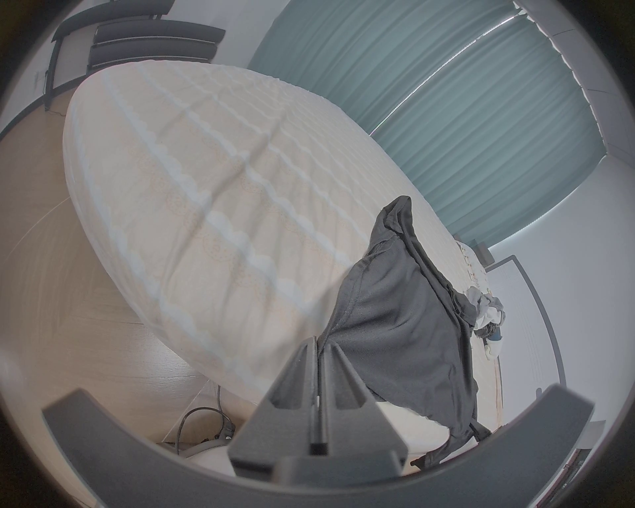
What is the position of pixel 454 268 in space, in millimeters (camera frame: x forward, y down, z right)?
(655, 68, 628)

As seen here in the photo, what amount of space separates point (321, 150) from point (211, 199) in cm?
27.5

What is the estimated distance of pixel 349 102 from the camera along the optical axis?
1.225m

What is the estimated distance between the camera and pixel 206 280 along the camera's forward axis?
0.350 ft

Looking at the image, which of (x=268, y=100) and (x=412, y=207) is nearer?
(x=268, y=100)

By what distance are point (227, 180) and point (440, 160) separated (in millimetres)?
1761

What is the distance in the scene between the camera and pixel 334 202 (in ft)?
0.821

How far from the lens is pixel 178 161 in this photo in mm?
123

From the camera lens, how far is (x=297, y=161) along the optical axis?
0.805ft

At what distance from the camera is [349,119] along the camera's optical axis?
38.27 inches

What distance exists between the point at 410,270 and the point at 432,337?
0.404 ft

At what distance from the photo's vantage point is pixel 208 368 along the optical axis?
0.098 m

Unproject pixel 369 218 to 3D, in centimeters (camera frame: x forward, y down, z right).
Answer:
(29.6, -6.4, 9.4)

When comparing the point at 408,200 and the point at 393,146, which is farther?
the point at 393,146

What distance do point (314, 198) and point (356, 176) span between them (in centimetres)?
20.3

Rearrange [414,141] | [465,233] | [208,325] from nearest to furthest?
[208,325], [414,141], [465,233]

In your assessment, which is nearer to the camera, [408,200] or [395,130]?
[408,200]

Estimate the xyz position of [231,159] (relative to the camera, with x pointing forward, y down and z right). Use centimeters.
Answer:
(16.2, -10.3, -9.4)

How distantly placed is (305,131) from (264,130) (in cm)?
14.3

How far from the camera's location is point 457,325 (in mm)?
324

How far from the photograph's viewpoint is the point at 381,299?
0.188 meters

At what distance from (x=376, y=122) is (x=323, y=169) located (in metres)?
1.488

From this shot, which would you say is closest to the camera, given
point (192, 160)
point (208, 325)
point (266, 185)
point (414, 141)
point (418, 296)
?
point (208, 325)
